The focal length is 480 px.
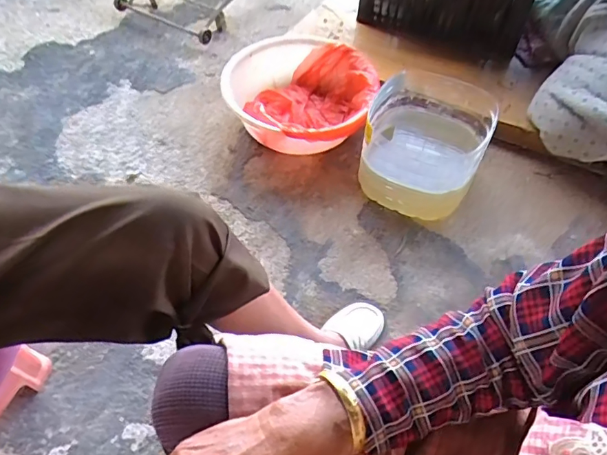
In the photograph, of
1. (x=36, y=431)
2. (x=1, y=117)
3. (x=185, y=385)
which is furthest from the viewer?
(x=1, y=117)

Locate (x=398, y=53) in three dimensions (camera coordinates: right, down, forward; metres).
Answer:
(0.243, -0.444, 1.229)

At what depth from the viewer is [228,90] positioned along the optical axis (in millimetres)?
1146

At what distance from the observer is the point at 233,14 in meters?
1.50

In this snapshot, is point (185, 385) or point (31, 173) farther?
point (31, 173)

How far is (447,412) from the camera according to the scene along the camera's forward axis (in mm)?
374

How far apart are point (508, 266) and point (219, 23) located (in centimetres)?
108.3

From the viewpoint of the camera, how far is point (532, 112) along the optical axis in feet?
3.61

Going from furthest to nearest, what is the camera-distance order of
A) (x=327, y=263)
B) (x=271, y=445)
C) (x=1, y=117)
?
(x=1, y=117)
(x=327, y=263)
(x=271, y=445)

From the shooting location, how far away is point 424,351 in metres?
0.38

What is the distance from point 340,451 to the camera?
33.8cm

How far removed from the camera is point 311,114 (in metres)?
1.22

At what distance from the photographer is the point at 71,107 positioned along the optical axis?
124.3 centimetres

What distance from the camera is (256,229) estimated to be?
103.8cm

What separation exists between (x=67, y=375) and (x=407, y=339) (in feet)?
2.31

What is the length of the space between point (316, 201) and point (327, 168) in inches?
3.40

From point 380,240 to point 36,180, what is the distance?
0.79m

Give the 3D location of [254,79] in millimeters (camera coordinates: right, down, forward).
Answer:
(-131, -394, 1281)

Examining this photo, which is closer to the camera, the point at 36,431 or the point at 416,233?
the point at 36,431

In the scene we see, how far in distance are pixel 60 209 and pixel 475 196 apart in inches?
33.73

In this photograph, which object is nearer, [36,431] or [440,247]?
[36,431]

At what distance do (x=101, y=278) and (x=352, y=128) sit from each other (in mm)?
703

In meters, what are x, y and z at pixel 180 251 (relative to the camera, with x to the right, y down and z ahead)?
(-0.131, 0.025, 0.515)
